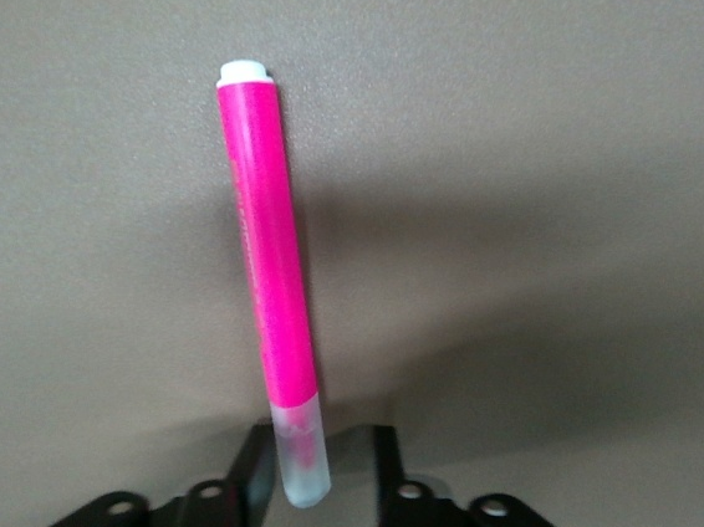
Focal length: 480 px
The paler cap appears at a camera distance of 15 centimeters.
